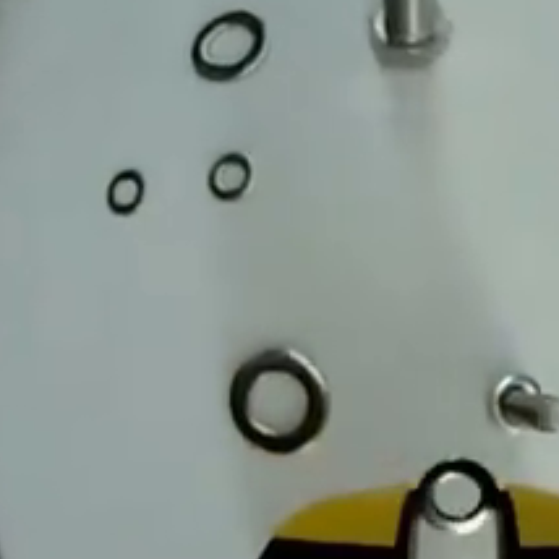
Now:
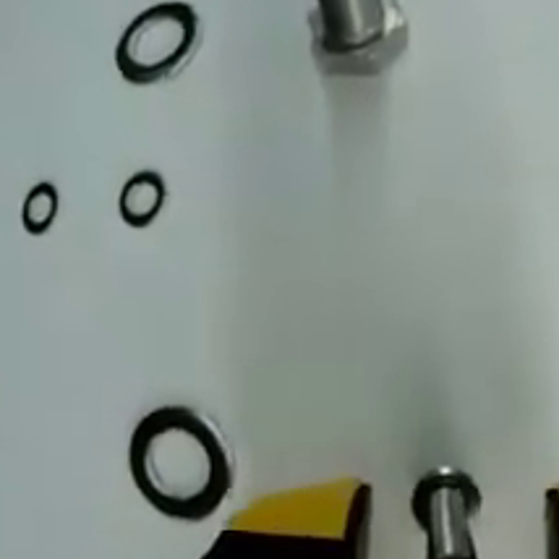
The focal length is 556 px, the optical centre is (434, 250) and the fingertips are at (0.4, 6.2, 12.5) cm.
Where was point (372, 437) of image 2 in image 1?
[444, 393]
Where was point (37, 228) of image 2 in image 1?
[124, 210]
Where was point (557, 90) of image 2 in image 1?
out of view
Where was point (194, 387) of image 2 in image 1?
[288, 336]
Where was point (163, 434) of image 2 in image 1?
[262, 377]
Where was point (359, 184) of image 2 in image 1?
[421, 158]
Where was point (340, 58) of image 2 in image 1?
[396, 55]
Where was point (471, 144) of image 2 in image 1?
[510, 124]
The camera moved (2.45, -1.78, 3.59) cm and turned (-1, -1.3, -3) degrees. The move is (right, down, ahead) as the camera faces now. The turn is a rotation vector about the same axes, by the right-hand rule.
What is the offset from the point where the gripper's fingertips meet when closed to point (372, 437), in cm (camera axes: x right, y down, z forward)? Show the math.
Match in image 1: (444, 393)
Lens distortion: too large to triangulate
Depth by eye ≈ 14.9 cm
Right of the camera ≈ -1.8 cm
Down from the camera ≈ 5.3 cm
Offset = (right, down, depth) - fingertips = (-1.8, 5.3, 14.9) - (0.4, 6.2, 12.5) = (-2.2, -0.9, 2.4) cm
Would closing now pinch that exact spot? no
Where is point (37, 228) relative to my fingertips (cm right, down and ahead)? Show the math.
Match in image 1: (124, 210)
Lens distortion: too large to triangulate
Depth by eye ≈ 16.0 cm
Right of the camera ≈ -14.1 cm
Down from the camera ≈ -0.8 cm
Offset = (right, down, depth) - fingertips = (-14.1, -0.8, 16.0) - (0.4, 6.2, 12.5) = (-14.5, -7.0, 3.5) cm
Would closing now pinch that exact spot? no
